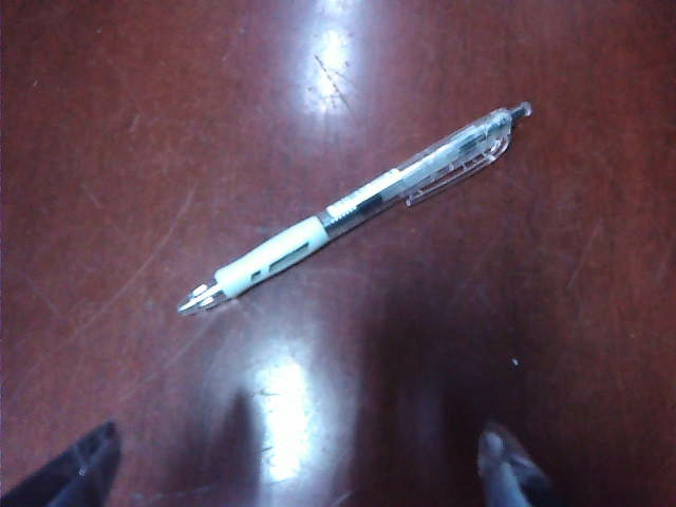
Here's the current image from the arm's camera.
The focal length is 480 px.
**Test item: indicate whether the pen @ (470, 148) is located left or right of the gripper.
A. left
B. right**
B

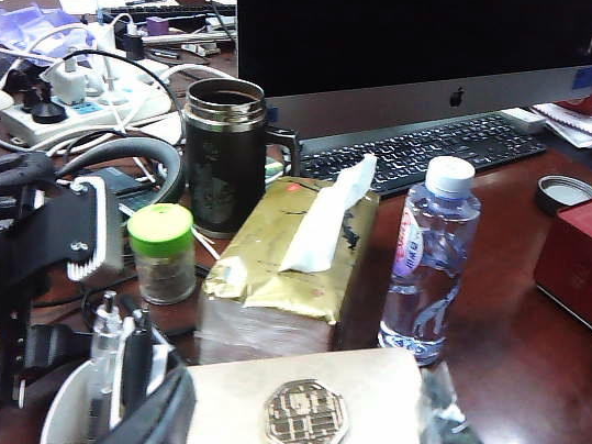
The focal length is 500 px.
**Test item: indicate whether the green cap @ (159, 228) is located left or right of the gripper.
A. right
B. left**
B

